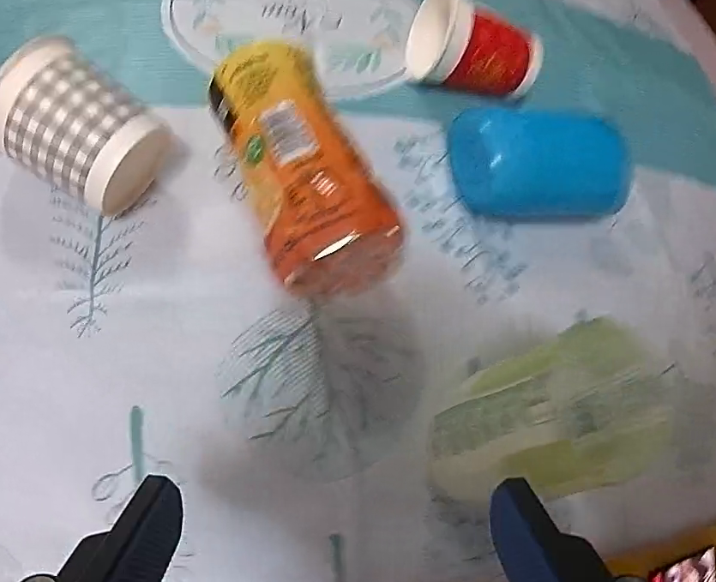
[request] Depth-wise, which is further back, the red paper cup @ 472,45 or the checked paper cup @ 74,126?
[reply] the red paper cup
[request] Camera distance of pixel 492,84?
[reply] roughly 13.6 inches
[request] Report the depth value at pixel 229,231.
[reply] roughly 10.9 inches
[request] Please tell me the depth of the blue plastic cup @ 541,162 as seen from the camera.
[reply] roughly 11.2 inches
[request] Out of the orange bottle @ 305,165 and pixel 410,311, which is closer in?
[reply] the orange bottle @ 305,165
